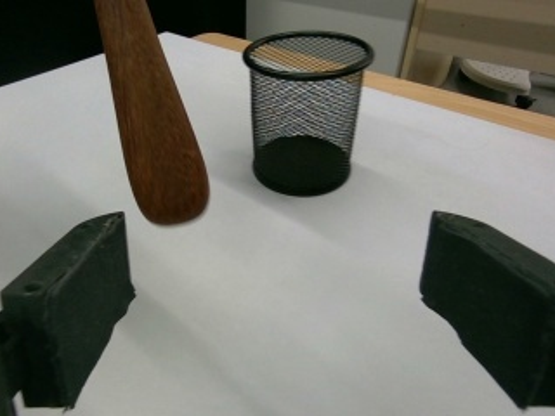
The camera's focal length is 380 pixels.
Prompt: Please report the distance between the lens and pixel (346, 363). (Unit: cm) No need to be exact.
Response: 20 cm

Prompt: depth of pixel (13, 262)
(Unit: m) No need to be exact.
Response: 0.24 m

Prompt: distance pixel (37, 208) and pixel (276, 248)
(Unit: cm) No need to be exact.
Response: 19 cm

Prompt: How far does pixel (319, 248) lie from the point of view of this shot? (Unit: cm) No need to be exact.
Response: 26 cm

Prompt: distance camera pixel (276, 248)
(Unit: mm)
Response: 255 mm

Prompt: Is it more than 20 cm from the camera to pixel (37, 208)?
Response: yes

